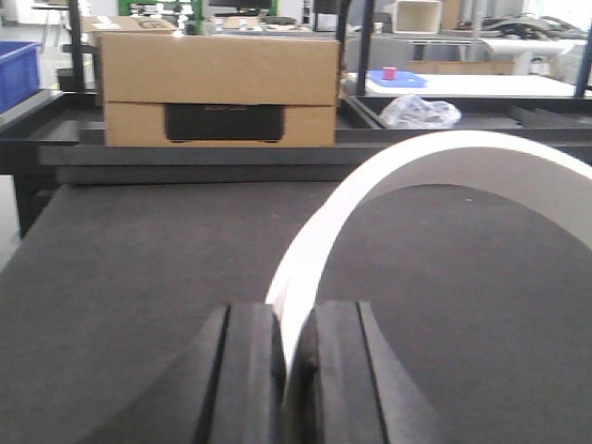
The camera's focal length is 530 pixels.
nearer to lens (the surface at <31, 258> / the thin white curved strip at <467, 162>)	The thin white curved strip at <467, 162>.
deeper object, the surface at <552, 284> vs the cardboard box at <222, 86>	The cardboard box at <222, 86>.
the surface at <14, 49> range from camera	178 centimetres.
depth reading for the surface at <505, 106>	217 centimetres.
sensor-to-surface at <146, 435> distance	7 centimetres.
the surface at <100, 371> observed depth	57 centimetres.
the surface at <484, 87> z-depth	255 centimetres.
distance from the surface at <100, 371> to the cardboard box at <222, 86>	62 centimetres.
